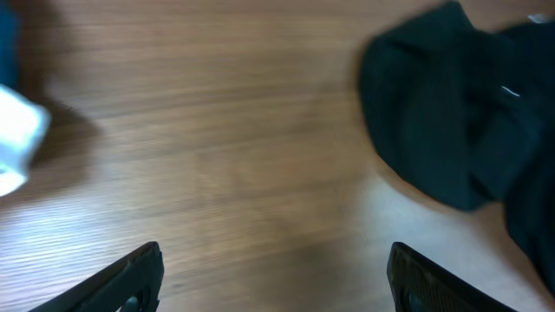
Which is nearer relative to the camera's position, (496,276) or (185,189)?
(185,189)

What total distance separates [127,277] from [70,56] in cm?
26.1

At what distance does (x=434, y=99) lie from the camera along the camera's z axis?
305 mm

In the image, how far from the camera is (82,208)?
229 millimetres

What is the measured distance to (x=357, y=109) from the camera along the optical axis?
0.314 metres

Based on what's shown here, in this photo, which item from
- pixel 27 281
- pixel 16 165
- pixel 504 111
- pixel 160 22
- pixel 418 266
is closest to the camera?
pixel 418 266

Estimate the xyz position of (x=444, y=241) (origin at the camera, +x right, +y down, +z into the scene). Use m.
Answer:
(0.183, 0.093, 0.307)

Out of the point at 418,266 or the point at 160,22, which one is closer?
the point at 418,266

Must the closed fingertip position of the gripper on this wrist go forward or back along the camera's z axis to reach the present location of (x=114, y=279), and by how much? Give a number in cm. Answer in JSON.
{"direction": "back", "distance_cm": 2.7}

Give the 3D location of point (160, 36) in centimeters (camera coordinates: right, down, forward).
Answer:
(-11.5, -11.8, 27.5)

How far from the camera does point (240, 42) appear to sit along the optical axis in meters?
0.295

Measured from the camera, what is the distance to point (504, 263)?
0.321 metres

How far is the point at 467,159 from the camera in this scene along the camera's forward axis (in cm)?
29.9

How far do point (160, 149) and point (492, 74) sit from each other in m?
0.365

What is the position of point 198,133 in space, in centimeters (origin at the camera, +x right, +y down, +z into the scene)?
(-7.5, -2.1, 26.5)

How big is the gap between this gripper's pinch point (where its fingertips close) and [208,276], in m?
0.173

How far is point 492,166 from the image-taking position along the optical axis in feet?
1.000

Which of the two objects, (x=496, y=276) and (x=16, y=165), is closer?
(x=16, y=165)

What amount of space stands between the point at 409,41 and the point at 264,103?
19.4 centimetres

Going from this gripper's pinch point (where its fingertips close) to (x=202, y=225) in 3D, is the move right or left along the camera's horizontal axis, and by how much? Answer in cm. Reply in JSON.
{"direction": "left", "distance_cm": 6.6}

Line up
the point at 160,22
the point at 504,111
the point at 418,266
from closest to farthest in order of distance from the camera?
the point at 418,266 < the point at 160,22 < the point at 504,111

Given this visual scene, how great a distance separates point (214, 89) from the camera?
0.278m

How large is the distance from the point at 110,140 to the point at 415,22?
36.9 cm

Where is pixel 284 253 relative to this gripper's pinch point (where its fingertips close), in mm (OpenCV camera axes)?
(6, 57, 167)

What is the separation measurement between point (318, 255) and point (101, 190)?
20.2 centimetres

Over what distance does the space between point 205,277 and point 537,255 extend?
37.6 cm

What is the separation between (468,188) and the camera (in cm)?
30.1
